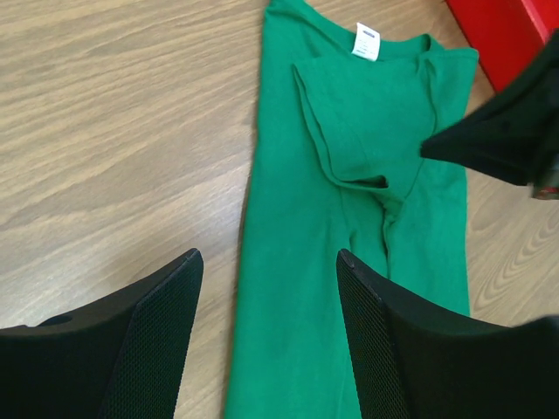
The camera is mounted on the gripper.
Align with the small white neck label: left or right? right
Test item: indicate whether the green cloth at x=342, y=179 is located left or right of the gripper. right
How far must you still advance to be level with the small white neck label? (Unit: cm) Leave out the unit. 28.0
